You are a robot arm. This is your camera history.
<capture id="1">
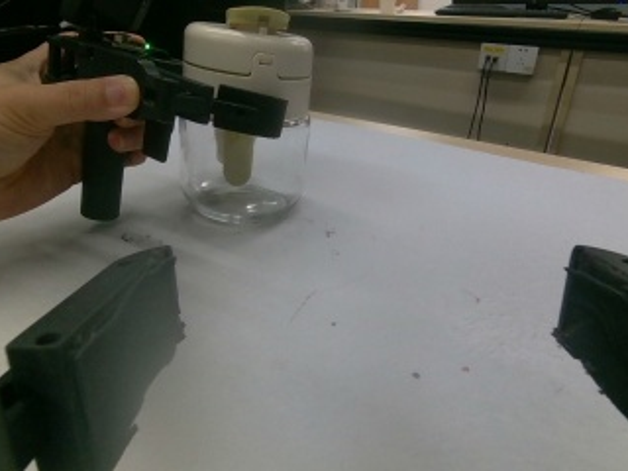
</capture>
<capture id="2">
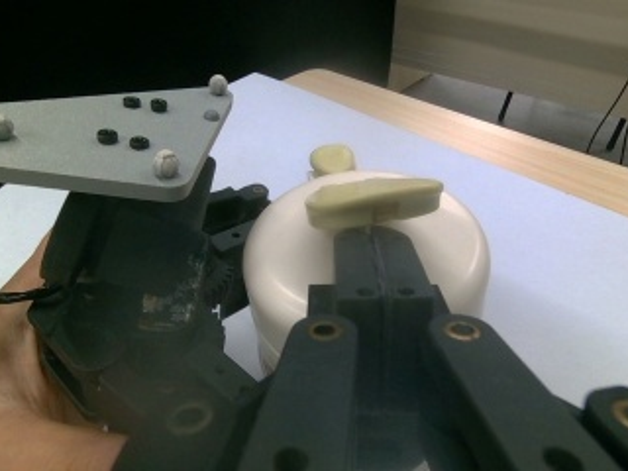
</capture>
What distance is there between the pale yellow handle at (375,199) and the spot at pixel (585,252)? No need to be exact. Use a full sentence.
As the crow flies, the pale yellow handle at (375,199) to the spot at pixel (585,252) is 239 millimetres.

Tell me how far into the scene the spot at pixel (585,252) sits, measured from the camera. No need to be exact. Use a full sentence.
From where the picture was taken, the spot at pixel (585,252) is about 271 millimetres away.

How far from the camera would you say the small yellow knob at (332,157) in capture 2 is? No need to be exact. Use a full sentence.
The range from the camera to the small yellow knob at (332,157) in capture 2 is 175 millimetres.

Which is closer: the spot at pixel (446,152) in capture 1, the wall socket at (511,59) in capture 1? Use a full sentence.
From the camera's viewpoint, the closer of the spot at pixel (446,152) in capture 1 and the wall socket at (511,59) in capture 1 is the spot at pixel (446,152) in capture 1.

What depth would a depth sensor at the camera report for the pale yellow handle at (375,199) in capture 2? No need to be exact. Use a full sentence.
Looking through the camera, the pale yellow handle at (375,199) in capture 2 is about 98 millimetres away.

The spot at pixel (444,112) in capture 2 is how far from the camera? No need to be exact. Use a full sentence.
The estimated depth of the spot at pixel (444,112) in capture 2 from the camera is 472 millimetres.

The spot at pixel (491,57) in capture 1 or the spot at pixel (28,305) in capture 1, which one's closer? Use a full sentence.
Looking at the spot at pixel (28,305) in capture 1 and the spot at pixel (491,57) in capture 1, what sits nearer the lens is the spot at pixel (28,305) in capture 1.

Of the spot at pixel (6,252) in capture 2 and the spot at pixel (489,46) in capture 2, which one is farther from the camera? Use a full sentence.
Of the spot at pixel (489,46) in capture 2 and the spot at pixel (6,252) in capture 2, the one farther from the camera is the spot at pixel (489,46) in capture 2.

